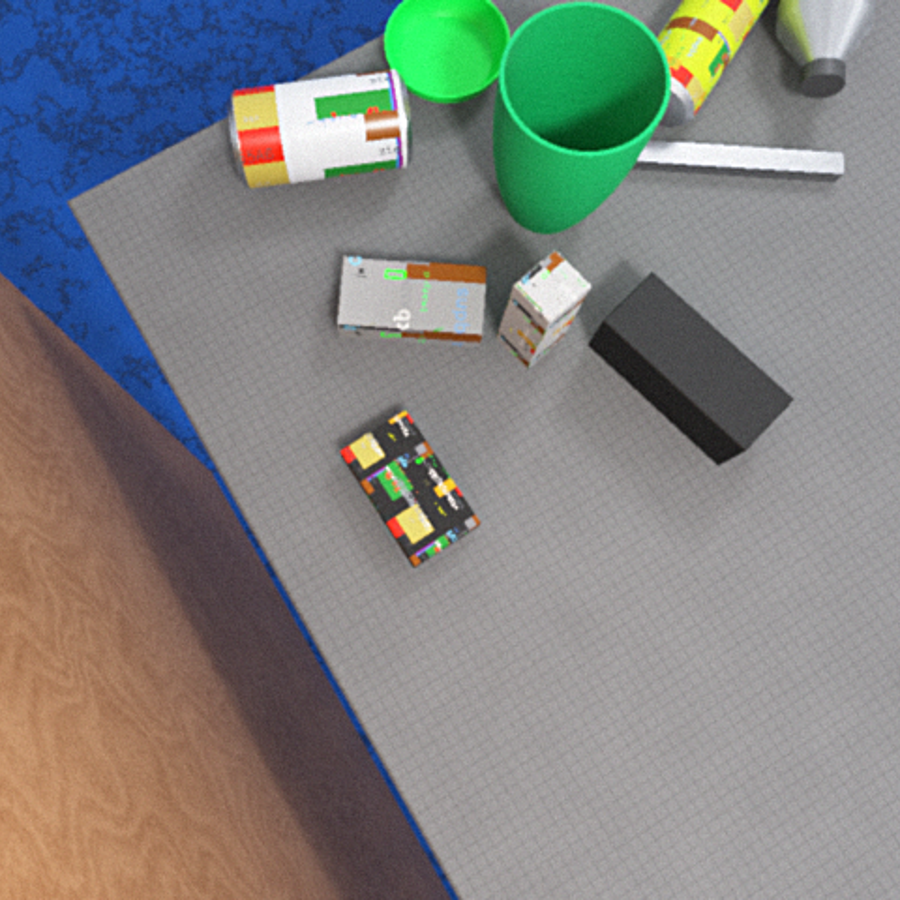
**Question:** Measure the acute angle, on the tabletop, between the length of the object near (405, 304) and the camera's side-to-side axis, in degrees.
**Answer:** 4

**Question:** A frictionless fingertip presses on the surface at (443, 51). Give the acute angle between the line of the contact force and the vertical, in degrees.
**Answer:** 0

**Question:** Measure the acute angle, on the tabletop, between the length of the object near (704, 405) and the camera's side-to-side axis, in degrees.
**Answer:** 44

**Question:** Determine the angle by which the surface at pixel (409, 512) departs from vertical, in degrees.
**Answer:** 90

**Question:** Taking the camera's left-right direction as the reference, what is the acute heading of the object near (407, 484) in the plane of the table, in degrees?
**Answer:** 56

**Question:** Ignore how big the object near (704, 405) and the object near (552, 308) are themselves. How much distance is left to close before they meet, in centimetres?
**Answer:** 1.8

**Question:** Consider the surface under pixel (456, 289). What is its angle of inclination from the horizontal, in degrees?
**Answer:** 0

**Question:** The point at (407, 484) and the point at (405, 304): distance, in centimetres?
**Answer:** 12.3

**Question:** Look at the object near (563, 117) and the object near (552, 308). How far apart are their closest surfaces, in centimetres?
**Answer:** 3.9

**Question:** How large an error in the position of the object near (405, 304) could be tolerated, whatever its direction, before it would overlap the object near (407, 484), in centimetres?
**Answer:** 5.4

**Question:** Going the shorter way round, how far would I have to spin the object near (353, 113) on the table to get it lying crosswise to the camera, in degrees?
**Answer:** 9

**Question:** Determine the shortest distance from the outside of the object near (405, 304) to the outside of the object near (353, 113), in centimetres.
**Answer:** 6.2

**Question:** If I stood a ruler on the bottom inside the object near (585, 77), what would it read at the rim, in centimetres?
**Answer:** 14.5

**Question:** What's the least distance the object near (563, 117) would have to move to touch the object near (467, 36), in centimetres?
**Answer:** 4.6

